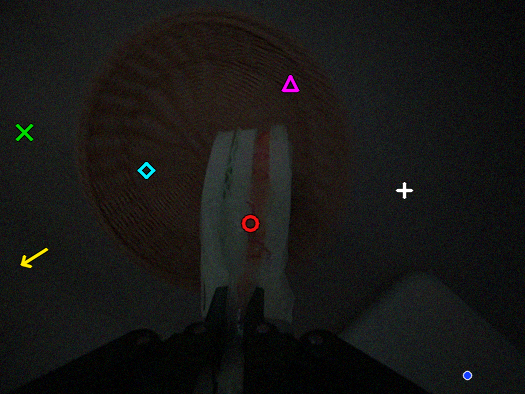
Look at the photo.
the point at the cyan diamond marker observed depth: 0.38 metres
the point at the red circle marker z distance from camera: 0.16 metres
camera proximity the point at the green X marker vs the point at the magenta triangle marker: the point at the magenta triangle marker
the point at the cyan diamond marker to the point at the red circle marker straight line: 0.26 metres
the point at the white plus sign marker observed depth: 0.37 metres
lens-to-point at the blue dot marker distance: 0.41 metres
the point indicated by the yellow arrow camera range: 0.44 metres
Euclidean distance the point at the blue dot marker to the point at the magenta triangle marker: 0.43 metres
